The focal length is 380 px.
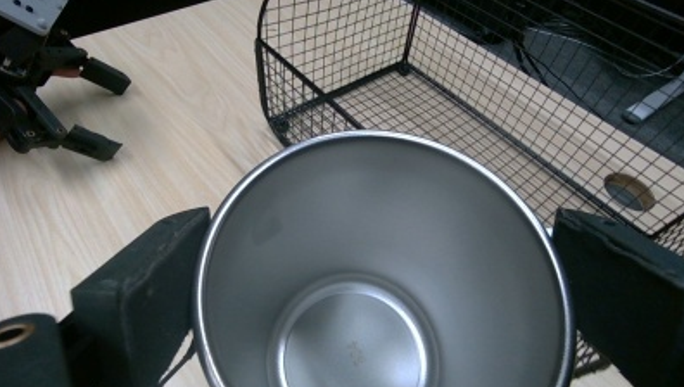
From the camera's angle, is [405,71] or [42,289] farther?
[405,71]

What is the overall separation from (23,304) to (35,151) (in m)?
0.16

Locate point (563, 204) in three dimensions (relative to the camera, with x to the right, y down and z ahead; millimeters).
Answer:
(212, 11, 355)

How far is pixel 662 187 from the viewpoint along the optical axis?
1.229 ft

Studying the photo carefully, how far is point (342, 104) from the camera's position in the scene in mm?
420

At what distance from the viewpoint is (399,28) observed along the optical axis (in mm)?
521

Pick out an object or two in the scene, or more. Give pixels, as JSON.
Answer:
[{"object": "steel cup", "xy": [380, 277]}]

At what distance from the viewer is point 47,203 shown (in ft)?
1.03

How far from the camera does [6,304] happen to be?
0.26m

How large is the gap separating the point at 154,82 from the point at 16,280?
24.0 cm

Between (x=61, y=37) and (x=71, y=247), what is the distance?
8.31 inches

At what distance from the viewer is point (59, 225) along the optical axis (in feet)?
1.00

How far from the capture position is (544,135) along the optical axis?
0.42 m

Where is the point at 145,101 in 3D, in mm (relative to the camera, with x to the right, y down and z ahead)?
(-208, -98, 400)

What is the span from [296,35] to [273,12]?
6.3cm

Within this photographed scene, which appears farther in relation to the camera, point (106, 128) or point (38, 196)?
point (106, 128)

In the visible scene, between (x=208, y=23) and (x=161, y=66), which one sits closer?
(x=161, y=66)

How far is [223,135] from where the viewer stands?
1.238 feet
